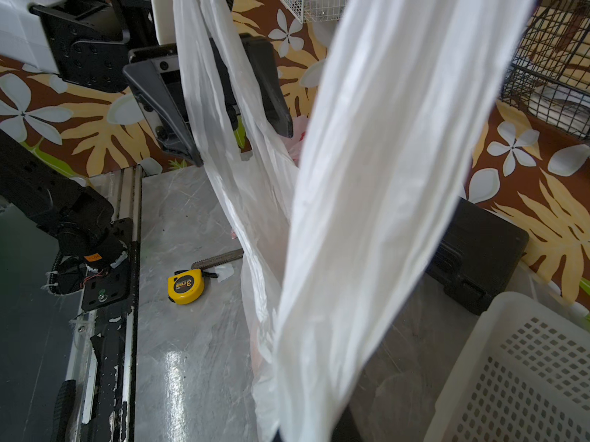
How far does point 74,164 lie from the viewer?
0.684m

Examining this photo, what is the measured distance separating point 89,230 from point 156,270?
0.418 feet

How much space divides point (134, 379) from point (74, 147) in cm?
55.8

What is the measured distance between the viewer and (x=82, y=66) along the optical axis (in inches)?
10.02

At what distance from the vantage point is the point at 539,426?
1.032 feet

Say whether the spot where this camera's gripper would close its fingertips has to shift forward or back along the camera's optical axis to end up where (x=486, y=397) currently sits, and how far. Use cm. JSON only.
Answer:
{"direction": "back", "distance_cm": 2.9}

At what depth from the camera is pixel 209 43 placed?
167mm

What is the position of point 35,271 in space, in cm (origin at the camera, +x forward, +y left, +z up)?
(53.4, 51.2, -9.4)

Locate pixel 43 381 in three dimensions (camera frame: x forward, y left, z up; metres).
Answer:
(0.407, 0.378, -0.227)

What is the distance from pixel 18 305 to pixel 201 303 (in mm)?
331

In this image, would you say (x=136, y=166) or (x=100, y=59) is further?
(x=136, y=166)

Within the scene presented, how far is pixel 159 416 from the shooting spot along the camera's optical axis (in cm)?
8.5

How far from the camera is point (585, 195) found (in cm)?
36.9

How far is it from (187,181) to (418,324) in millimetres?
631

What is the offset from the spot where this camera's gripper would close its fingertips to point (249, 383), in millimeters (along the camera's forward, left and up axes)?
(285, 74, -179)

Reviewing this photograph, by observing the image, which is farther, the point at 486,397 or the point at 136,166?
the point at 136,166

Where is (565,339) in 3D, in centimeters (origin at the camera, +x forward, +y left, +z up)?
(29.8, -35.6, -14.5)

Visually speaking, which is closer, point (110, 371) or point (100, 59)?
point (100, 59)

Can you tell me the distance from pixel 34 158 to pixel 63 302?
0.814 ft

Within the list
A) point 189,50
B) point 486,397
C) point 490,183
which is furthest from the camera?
point 490,183

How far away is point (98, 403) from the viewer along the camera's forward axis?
384 millimetres

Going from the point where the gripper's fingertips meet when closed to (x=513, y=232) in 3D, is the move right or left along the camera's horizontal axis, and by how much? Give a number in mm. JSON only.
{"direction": "right", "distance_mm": 408}

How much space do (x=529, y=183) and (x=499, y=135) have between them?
10.4 cm

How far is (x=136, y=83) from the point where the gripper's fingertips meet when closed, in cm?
19.8

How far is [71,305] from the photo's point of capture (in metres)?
0.484

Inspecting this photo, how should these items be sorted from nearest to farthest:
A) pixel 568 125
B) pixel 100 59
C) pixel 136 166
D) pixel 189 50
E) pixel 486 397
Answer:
pixel 486 397
pixel 189 50
pixel 100 59
pixel 568 125
pixel 136 166

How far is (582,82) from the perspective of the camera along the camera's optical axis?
0.333 metres
